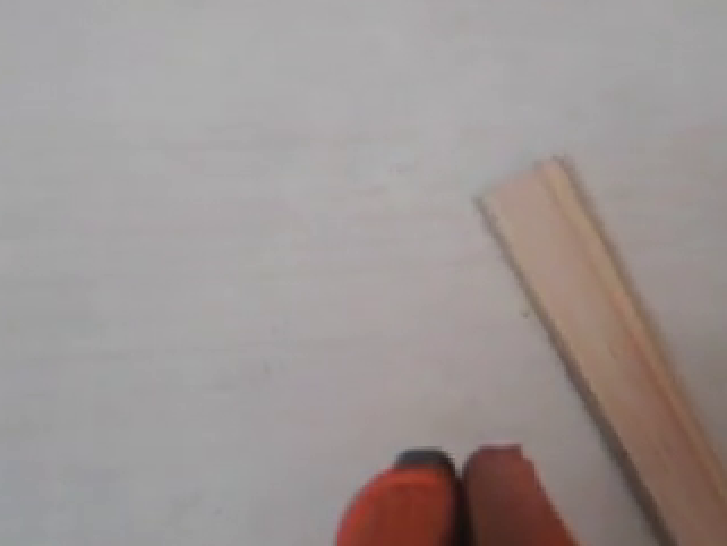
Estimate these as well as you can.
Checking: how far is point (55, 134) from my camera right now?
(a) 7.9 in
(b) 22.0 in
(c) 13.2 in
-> (a)
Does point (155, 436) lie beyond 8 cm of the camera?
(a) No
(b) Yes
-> (b)
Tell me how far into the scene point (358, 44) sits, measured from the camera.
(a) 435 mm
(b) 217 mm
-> (b)
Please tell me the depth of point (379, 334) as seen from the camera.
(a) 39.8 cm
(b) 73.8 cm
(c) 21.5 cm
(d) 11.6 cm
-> (c)
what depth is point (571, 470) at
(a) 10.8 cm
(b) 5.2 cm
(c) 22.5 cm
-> (c)
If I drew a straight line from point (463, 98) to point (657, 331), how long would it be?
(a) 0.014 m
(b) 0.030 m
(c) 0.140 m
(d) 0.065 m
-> (d)
